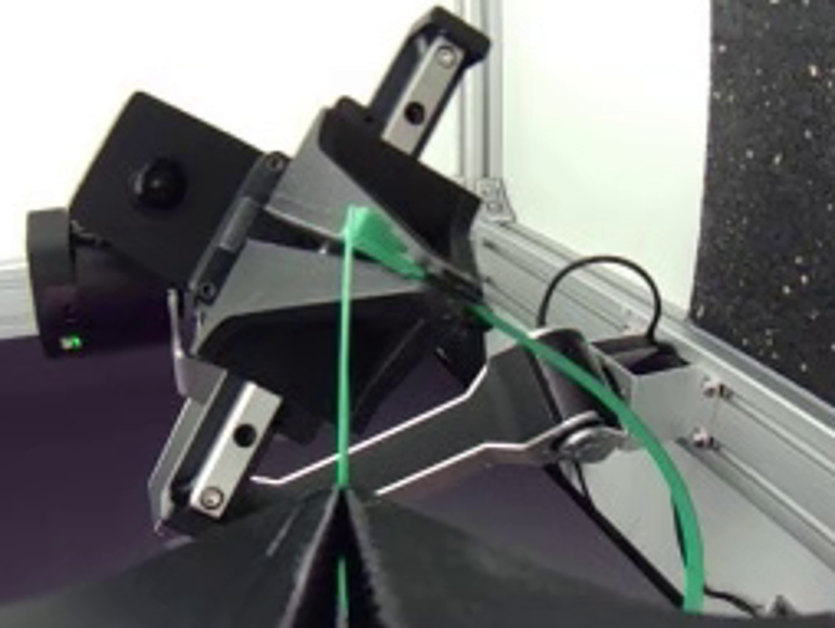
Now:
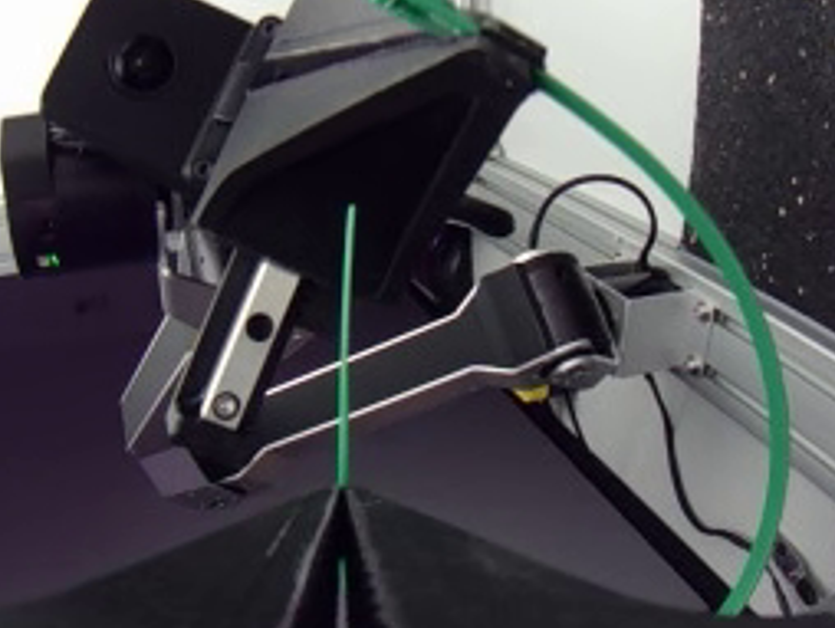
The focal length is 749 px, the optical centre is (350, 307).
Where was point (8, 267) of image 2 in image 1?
[31, 330]
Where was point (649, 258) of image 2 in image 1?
[656, 332]
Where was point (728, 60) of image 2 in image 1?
[735, 140]
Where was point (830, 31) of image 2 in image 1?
out of view
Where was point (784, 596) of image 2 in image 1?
out of view
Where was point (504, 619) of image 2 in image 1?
on the gripper
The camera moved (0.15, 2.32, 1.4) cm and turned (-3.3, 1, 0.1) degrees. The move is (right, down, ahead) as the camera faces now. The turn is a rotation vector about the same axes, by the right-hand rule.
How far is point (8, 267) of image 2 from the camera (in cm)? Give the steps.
Match in image 1: (31, 330)
Lens distortion: too large to triangulate
Estimated depth ~ 71.8 cm
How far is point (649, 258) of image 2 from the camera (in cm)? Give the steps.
Match in image 1: (656, 332)
Lens distortion: too large to triangulate
Estimated depth ~ 50.1 cm
